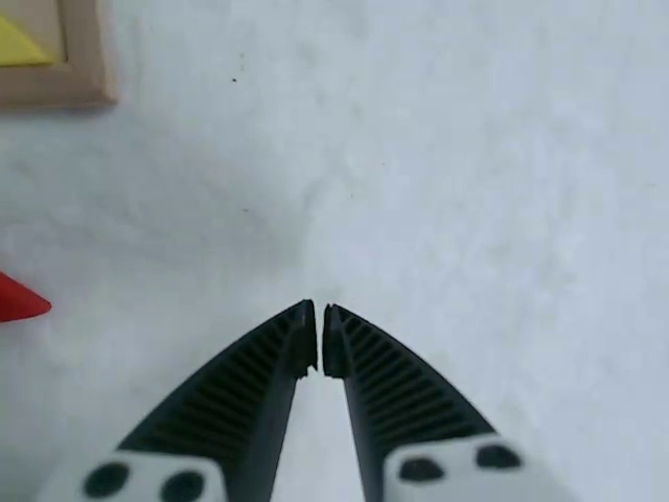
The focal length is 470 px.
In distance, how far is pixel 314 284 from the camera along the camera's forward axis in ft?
0.487

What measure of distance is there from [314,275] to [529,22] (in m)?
0.098

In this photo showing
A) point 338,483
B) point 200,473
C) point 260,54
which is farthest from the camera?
point 338,483

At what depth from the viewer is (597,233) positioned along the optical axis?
0.149 m

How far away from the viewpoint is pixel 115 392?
6.00 inches

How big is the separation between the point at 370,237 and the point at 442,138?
0.121 ft

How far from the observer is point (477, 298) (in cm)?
15.1

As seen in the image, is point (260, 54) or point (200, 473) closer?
point (200, 473)

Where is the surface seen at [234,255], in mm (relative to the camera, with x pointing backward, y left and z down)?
(-146, 34, 1)

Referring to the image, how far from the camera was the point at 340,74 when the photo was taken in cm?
13.8

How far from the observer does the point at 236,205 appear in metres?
0.143

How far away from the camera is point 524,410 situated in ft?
0.519

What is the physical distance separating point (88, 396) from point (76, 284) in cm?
3.7

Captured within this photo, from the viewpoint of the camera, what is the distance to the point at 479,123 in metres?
0.142

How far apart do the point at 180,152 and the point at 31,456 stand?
0.113m

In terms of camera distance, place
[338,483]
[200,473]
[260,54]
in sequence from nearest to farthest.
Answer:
[200,473]
[260,54]
[338,483]

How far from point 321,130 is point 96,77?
0.215 feet

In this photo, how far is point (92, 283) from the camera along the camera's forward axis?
0.480 ft

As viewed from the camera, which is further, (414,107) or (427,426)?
(414,107)

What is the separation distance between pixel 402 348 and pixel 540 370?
7.2 cm

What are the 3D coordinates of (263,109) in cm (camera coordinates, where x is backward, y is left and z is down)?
(-13.9, 2.4, -4.2)

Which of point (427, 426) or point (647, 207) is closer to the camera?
point (427, 426)

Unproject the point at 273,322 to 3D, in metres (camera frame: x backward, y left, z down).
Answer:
(-0.118, 0.018, 0.018)
